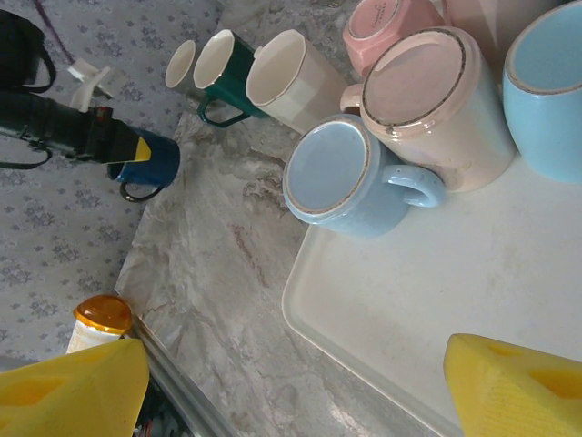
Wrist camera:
### Which way along the image's horizontal axis does the pink mug at column 378, row 23 need to go to meet the light-blue mug at column 542, row 76? Reply with left or right.
Right.

### In image coordinates, is the tray at column 486, row 264 located right or left of the pink mug at column 378, row 23?
Right.

### For alignment with the gripper, which side of the frame should the handle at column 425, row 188 be shifted toward?
Left.

